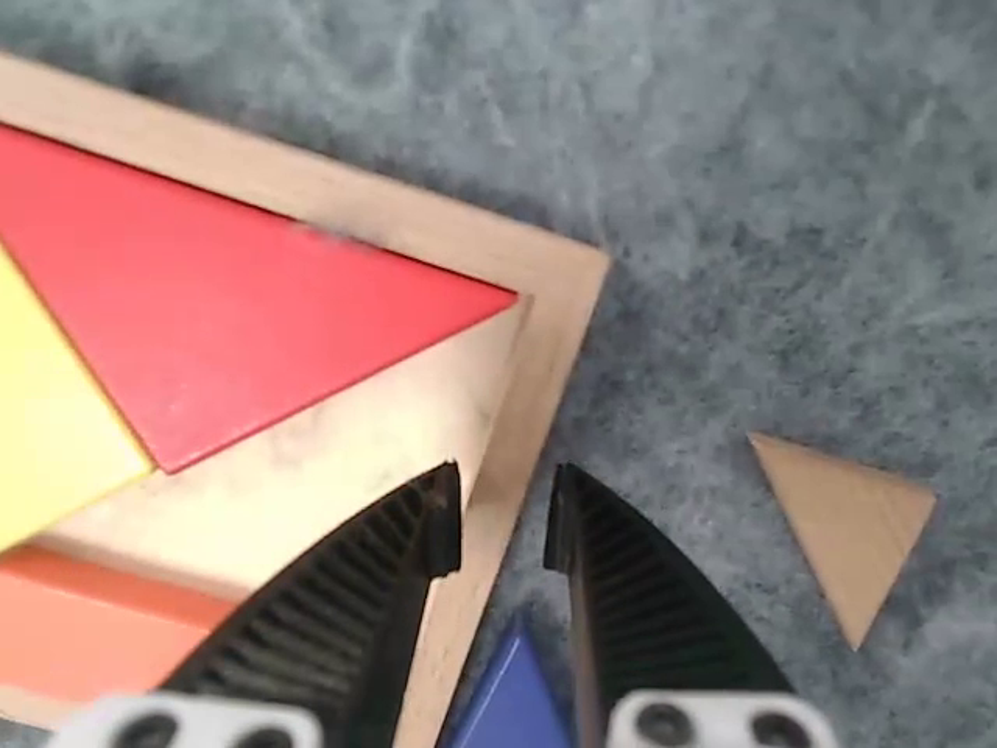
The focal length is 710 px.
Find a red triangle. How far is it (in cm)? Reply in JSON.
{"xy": [232, 312], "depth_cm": 11.8}
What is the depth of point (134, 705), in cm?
7.2
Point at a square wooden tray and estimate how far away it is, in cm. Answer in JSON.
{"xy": [544, 359], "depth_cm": 12.1}
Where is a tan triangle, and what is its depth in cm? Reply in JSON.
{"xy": [849, 530], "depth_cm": 12.8}
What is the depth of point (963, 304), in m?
0.125
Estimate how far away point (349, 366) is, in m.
0.120
